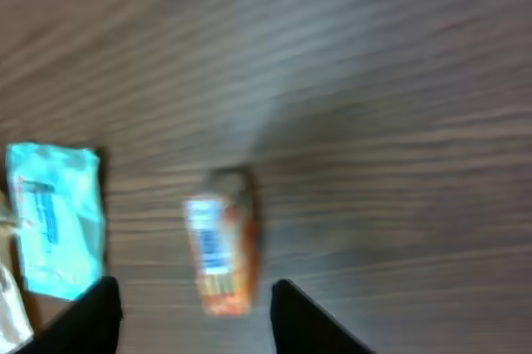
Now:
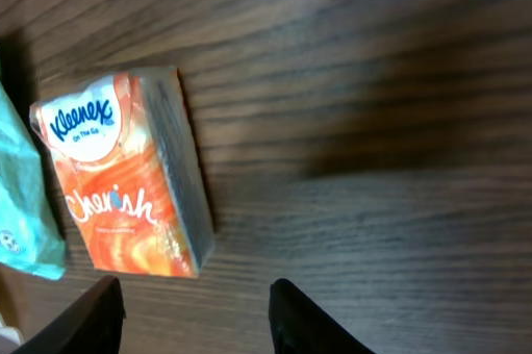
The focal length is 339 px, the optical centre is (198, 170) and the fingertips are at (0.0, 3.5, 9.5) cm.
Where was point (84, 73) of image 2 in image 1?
[143, 175]
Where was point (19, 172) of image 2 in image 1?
[93, 231]
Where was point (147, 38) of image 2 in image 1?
[185, 161]
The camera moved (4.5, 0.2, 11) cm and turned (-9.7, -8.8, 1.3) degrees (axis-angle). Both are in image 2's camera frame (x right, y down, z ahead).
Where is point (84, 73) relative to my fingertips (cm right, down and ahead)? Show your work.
In image 1: (143, 175)
Lens distortion: small
Corrected for the turn = (143, 175) rotated by (9.7, 8.8, -1.3) degrees = (195, 118)
Parallax in x = 195 - 84 = 111 px
Pixels from centre = 195 - 198 = -3 px
Depth = (focal length * move right - pixels from centre * move ahead) / parallax = (339 * 4.5 - (-3) * 11) / 111 = (1525.5 - (-33)) / 111 = 1558.5 / 111 = 14.0 cm
Right of the camera = (x - centre x) * depth / focal length = (84 - 198) * 14.0 / 339 = -4.7 cm
Down from the camera = (y - centre y) * depth / focal length = (73 - 170) * 14.0 / 339 = -4.0 cm
Offset = (right, down, depth) - fingertips = (-4.7, -4.0, 14.0) - (0.0, 3.5, 9.5) = (-4.7, -7.5, 4.5) cm
Between the fingers? no
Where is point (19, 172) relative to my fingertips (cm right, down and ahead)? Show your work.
In image 1: (93, 231)
Lens distortion: small
Corrected for the turn = (93, 231) rotated by (9.7, 8.8, -1.3) degrees = (150, 173)
Parallax in x = 150 - 19 = 131 px
Pixels from centre = 150 - 198 = -48 px
Depth = (focal length * move right - pixels from centre * move ahead) / parallax = (339 * 4.5 - (-48) * 11) / 131 = (1525.5 - (-528)) / 131 = 2053.5 / 131 = 15.7 cm
Right of the camera = (x - centre x) * depth / focal length = (19 - 198) * 15.7 / 339 = -8.3 cm
Down from the camera = (y - centre y) * depth / focal length = (172 - 170) * 15.7 / 339 = 0.1 cm
Offset = (right, down, depth) - fingertips = (-8.3, 0.1, 15.7) - (0.0, 3.5, 9.5) = (-8.3, -3.4, 6.2) cm
Between the fingers? no
